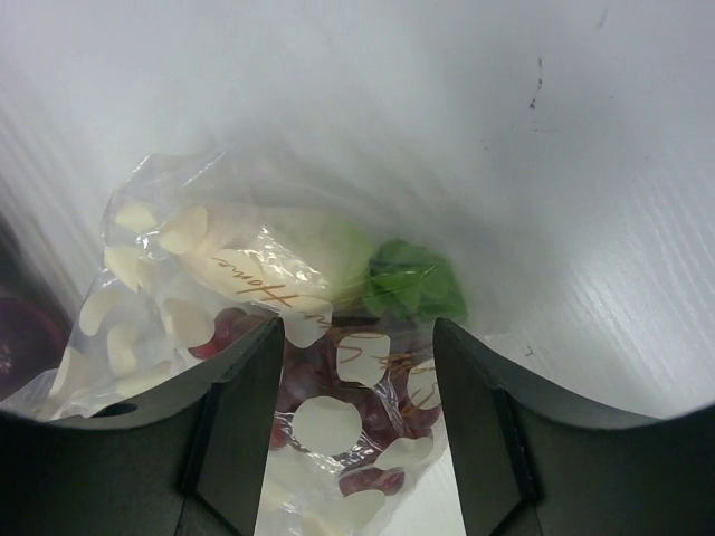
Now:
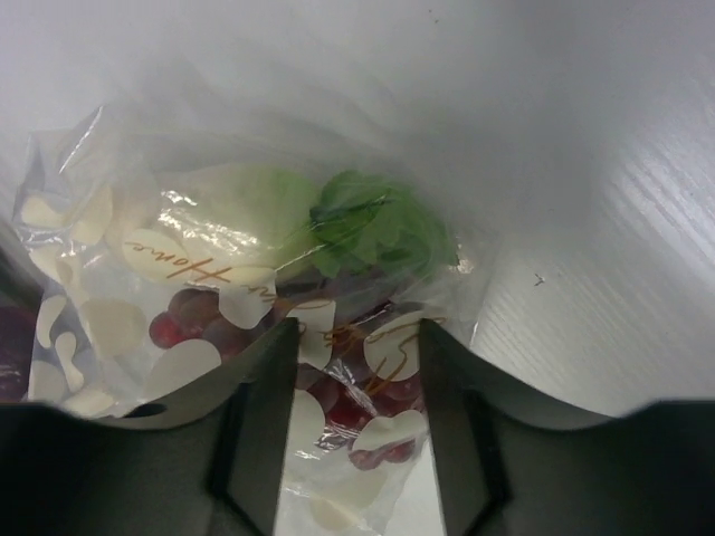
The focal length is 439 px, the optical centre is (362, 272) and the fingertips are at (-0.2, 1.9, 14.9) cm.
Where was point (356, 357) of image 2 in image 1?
[401, 383]
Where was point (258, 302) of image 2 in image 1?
[314, 327]
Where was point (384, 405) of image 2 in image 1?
[409, 429]
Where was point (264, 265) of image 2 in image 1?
[324, 298]
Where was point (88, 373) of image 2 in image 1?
[143, 361]
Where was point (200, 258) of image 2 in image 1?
[274, 283]
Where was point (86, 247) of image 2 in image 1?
[170, 254]
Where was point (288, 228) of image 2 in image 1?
[353, 272]
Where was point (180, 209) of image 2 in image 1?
[265, 239]
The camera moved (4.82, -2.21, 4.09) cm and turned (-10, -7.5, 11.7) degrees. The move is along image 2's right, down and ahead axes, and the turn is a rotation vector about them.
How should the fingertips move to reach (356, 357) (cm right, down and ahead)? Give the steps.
Match in image 1: (401, 383)
Lens distortion: small
With the camera's turn undone = (401, 383) rotated by (10, 7.5, -11.7) degrees = (472, 290)
Disparity in x = 472 - 356 = 116 px
Pixels from centre = 472 - 362 = 110 px
Depth = (focal length · move right - pixels from centre · move ahead) / disparity = (439 · 4.82 - 110 · 4.09) / 116 = (2115.98 - 449.9) / 116 = 1666.08 / 116 = 14.4 cm
Right of the camera = (x - centre x) · depth / focal length = (356 - 362) · 14.4 / 439 = -0.2 cm
Down from the camera = (y - centre y) · depth / focal length = (357 - 272) · 14.4 / 439 = 2.8 cm
Offset = (right, down, depth) - fingertips = (-0.2, 2.8, 14.4) - (-0.2, 1.9, 14.9) = (0.0, 0.9, -0.5) cm
Between the fingers? yes
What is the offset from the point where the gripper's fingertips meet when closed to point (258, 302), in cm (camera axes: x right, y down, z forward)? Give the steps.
Match in image 1: (314, 327)
Lens distortion: small
With the camera's turn undone = (314, 327) rotated by (10, 7.5, -11.7) degrees = (376, 253)
Disparity in x = 376 - 258 = 118 px
Pixels from centre = 376 - 362 = 14 px
Depth = (focal length · move right - pixels from centre · move ahead) / disparity = (439 · 4.82 - 14 · 4.09) / 118 = (2115.98 - 57.26) / 118 = 2058.72 / 118 = 17.4 cm
Right of the camera = (x - centre x) · depth / focal length = (258 - 362) · 17.4 / 439 = -4.1 cm
Down from the camera = (y - centre y) · depth / focal length = (302 - 272) · 17.4 / 439 = 1.2 cm
Offset = (right, down, depth) - fingertips = (-4.1, 1.2, 17.4) - (-0.2, 1.9, 14.9) = (-3.9, -0.7, 2.5) cm
Between the fingers? no
